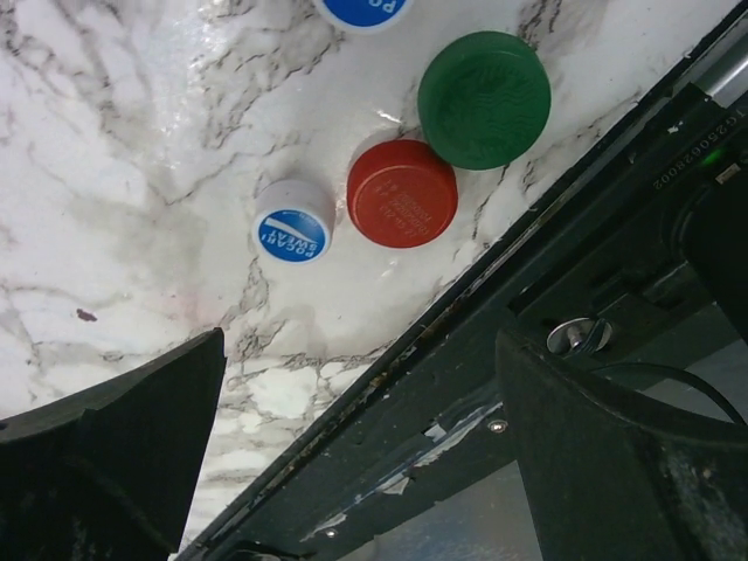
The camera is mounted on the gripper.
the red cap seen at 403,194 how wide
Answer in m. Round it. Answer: Maybe 0.04 m.
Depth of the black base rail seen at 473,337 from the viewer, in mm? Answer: Close to 235 mm.
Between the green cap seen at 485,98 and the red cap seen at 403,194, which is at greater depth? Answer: The red cap lies farther out.
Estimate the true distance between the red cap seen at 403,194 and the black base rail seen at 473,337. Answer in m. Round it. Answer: Looks like 0.10 m.
